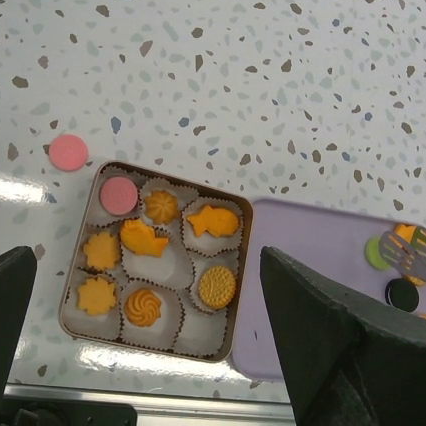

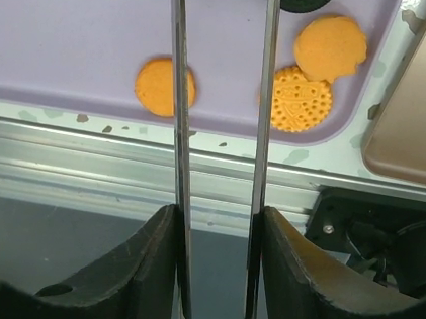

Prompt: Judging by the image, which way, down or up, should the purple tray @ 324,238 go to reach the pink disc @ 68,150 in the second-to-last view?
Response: up

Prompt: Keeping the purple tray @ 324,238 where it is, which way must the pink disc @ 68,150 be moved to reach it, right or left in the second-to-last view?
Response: right

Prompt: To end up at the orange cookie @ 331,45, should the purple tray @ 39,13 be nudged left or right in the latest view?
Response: right

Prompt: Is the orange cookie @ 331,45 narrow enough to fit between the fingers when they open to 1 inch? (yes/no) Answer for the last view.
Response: No

